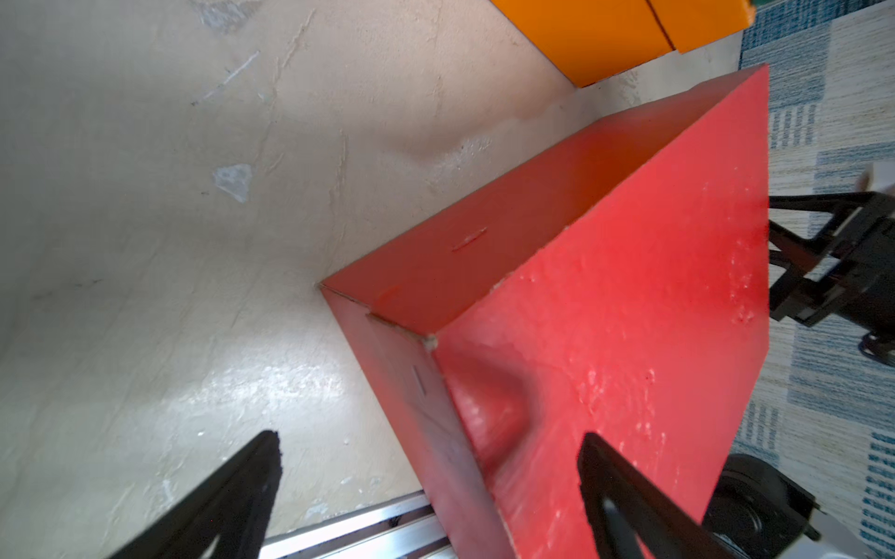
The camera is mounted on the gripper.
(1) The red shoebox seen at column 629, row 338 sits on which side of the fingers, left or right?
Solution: Right.
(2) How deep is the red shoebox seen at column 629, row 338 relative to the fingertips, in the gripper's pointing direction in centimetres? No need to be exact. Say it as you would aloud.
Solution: Five centimetres.
